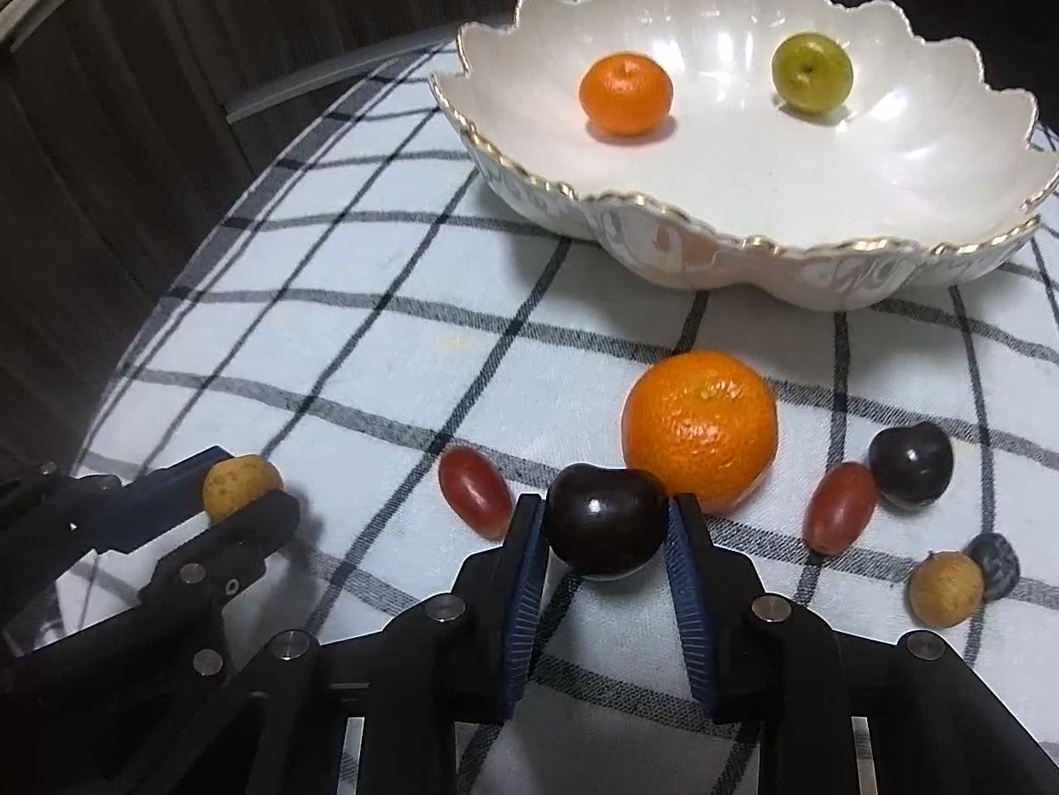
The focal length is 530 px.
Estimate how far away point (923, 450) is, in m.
0.131
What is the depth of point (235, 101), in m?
0.535
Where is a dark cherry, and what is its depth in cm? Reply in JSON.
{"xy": [605, 520], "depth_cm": 11.0}
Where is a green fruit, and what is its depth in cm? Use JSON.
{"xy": [813, 73], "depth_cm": 23.4}
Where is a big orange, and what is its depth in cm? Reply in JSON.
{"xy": [700, 417], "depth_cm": 13.0}
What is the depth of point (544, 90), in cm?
25.1
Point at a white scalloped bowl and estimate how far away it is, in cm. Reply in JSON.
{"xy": [918, 185], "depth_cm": 21.8}
